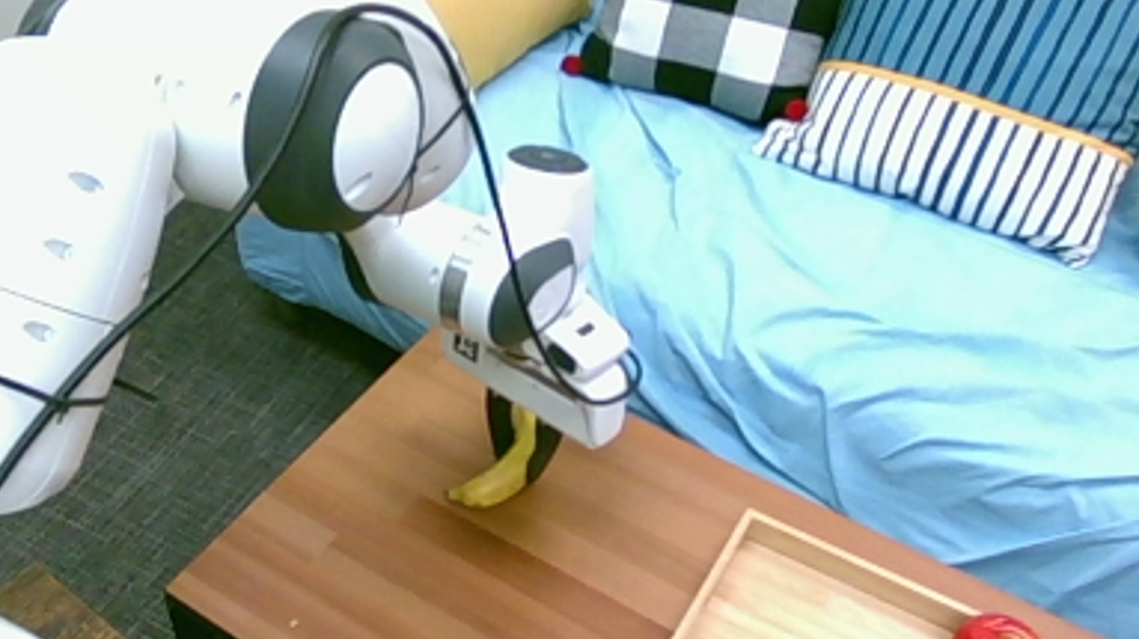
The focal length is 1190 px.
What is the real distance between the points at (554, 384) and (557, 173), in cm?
20.8
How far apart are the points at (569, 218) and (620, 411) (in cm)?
19.4
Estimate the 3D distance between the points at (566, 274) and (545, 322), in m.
0.041
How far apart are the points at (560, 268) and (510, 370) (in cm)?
19.3
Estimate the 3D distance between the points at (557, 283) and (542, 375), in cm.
15.5
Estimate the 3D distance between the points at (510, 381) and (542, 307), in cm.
18.8
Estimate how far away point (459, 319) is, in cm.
94.3
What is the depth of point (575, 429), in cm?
107.4
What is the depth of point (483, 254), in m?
0.922
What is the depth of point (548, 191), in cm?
94.7
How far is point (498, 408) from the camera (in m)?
1.160
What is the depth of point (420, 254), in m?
0.942
